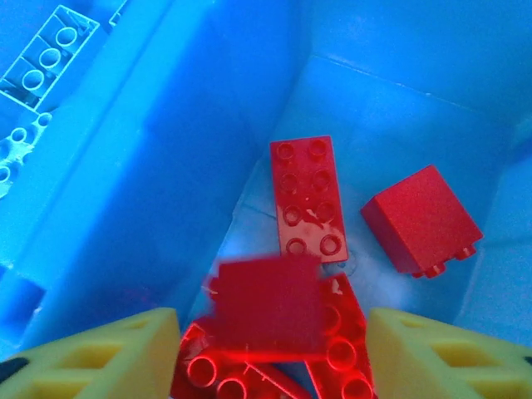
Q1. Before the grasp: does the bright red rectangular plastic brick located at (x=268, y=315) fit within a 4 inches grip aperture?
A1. yes

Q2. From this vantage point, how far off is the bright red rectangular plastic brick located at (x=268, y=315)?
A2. about 0.128 meters

